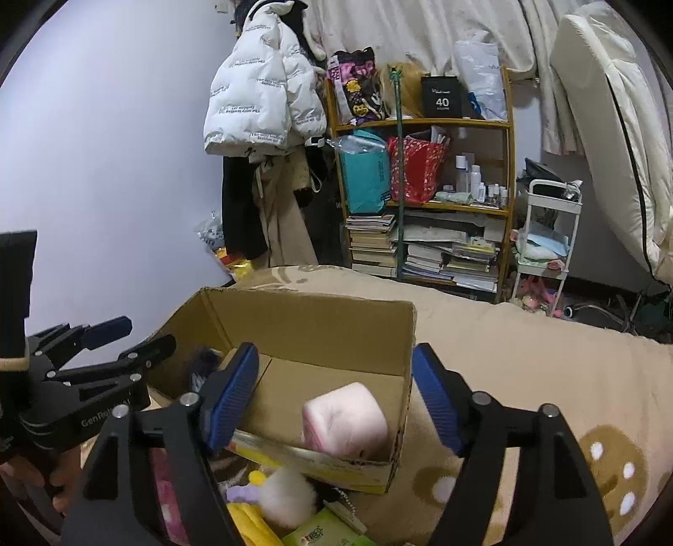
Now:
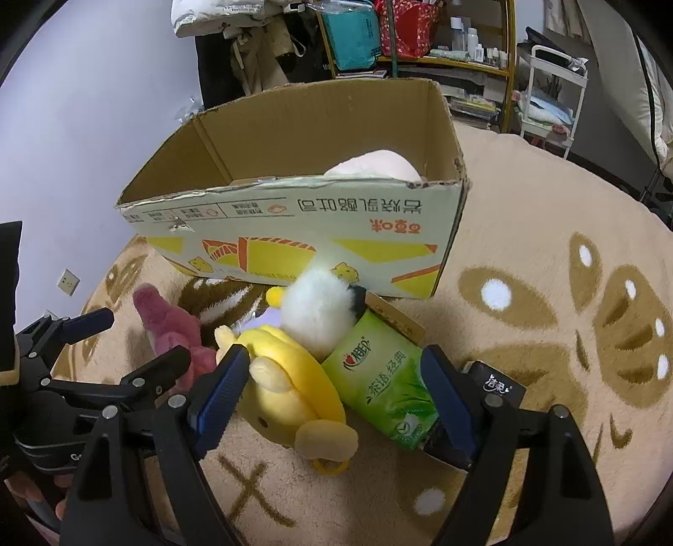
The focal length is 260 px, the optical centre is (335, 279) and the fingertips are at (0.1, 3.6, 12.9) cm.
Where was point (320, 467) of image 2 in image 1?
out of view
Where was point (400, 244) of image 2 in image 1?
[352, 476]
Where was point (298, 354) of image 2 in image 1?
[267, 537]
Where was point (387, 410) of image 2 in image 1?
out of view
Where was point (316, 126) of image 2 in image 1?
[308, 329]
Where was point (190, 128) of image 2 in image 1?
[197, 300]
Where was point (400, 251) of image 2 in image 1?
[353, 478]
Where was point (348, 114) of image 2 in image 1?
[336, 325]
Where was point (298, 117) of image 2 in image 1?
[293, 318]
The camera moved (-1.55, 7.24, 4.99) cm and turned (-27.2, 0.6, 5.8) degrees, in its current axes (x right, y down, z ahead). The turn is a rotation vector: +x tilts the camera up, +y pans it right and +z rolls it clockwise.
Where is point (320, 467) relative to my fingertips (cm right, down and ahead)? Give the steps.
In image 1: out of view, so can't triangulate
Depth by eye: about 13.0 cm
Right of the camera: about -0.9 cm
Down from the camera: about 11.7 cm
Offset = (right, down, depth) - fingertips = (-0.9, 11.7, 13.0) - (0.1, 3.6, 12.9) = (-1.0, 8.1, 0.1) cm
Between the fingers? no
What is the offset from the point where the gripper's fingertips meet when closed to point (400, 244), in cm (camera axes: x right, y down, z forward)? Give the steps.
In image 1: (352, 476)
Lens distortion: too large to triangulate
Depth by eye: about 13.3 cm
Right of the camera: about 3.5 cm
Down from the camera: about -1.8 cm
Offset = (right, down, depth) - fingertips = (3.5, -1.8, 13.3) - (0.1, 3.6, 12.9) = (3.4, -5.4, 0.4) cm
Between the fingers? no
